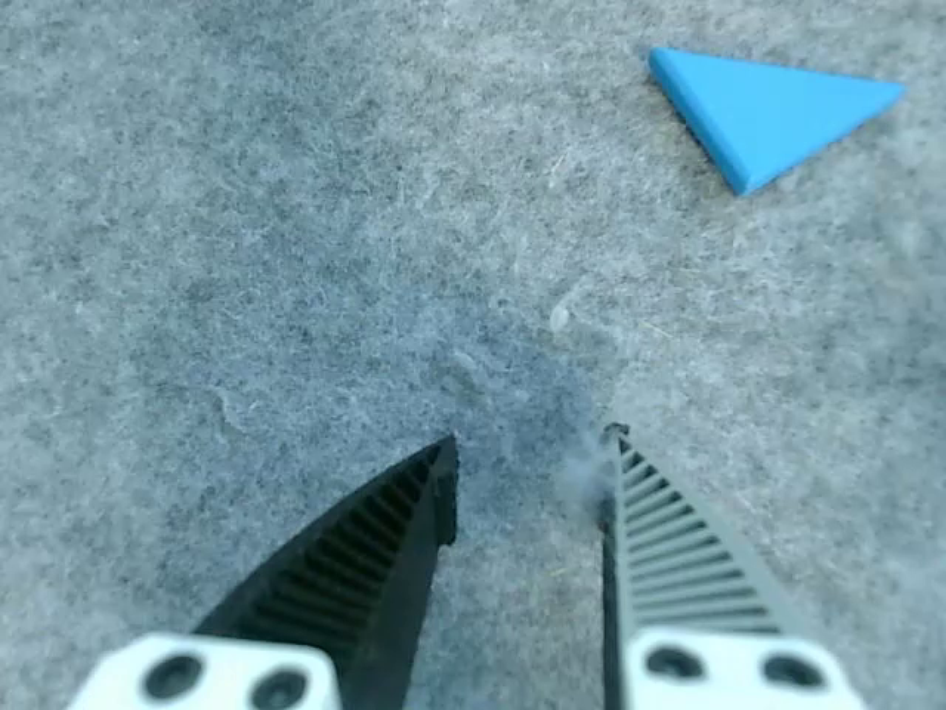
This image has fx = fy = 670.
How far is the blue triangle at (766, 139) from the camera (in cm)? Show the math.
True span ≈ 2.3 cm
Edges: (759, 187), (777, 67)
Apparent span = sqrt((777 - 759)^2 + (187 - 67)^2) = 121 px
Distance = focal length * true span / apparent span = 670 * 2.3 / 121 = 12.7 cm
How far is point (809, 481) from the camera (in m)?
0.13
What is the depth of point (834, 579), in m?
0.13
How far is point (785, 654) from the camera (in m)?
0.07
